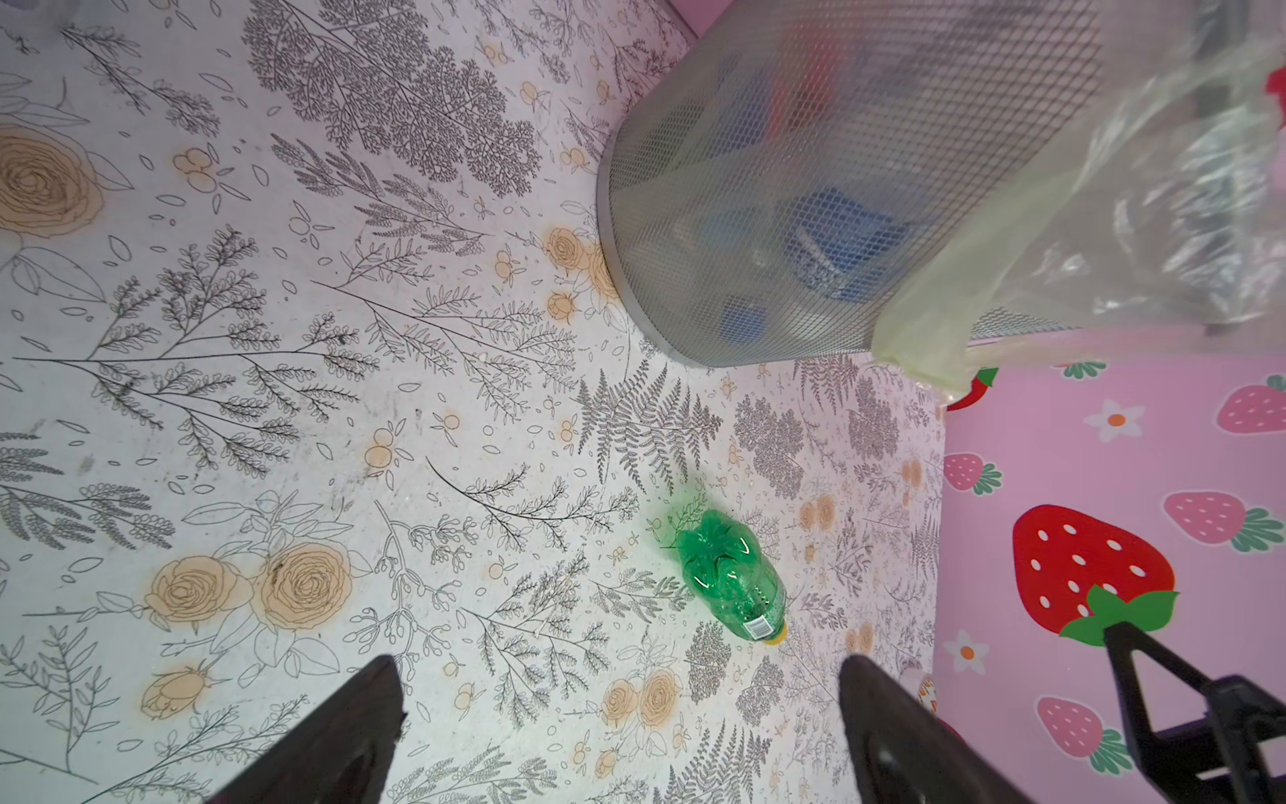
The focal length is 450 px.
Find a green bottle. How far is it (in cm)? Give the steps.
Pixel: (730, 573)
Edges: (708, 604), (765, 558)
Size in the image = √((765 - 708)² + (604 - 558)²) = 73 px
Actual size ≈ 5.4 cm
Depth = focal length × actual size / size in the image = 450 × 5.4 / 73 = 33.3 cm
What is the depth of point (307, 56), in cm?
23.1
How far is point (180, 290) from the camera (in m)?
0.198
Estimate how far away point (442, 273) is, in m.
0.267
